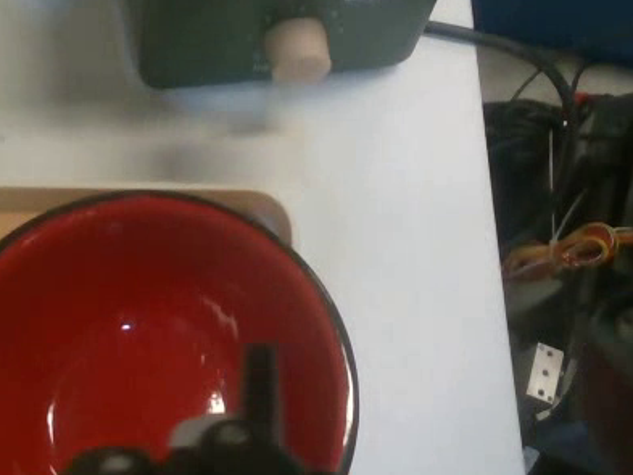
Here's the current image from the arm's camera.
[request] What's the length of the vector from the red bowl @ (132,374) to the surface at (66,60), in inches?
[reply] 6.3
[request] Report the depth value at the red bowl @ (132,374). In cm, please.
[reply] 40.0
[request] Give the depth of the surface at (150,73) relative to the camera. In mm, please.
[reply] 442
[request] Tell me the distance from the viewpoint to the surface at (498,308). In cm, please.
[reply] 45.6
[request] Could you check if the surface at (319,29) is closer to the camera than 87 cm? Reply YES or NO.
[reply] YES.
